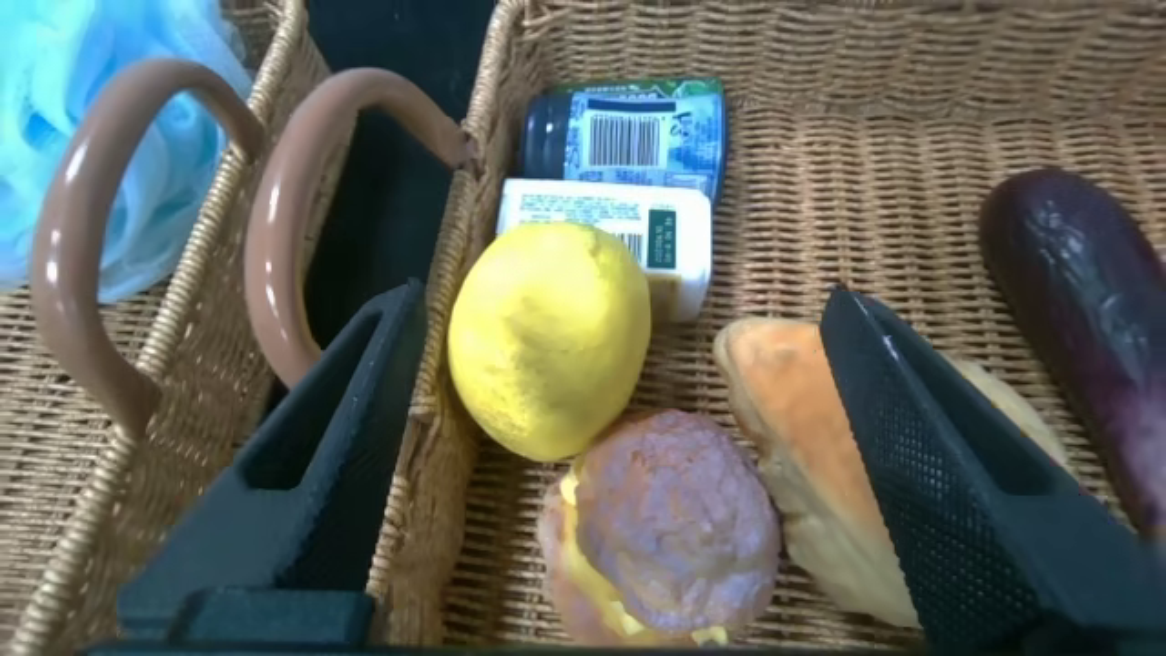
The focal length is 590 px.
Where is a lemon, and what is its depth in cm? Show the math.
Pixel: (552, 307)
Edge pixels: (510, 450), (584, 226)
Size in the image = √((584 - 510)² + (450 - 226)²) = 236 px
Physical size ≈ 7.1 cm
Depth = focal length × physical size / size in the image = 590 × 7.1 / 236 = 17.8 cm
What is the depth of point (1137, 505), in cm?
19.4
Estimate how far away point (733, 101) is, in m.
0.288
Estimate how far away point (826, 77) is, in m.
0.269
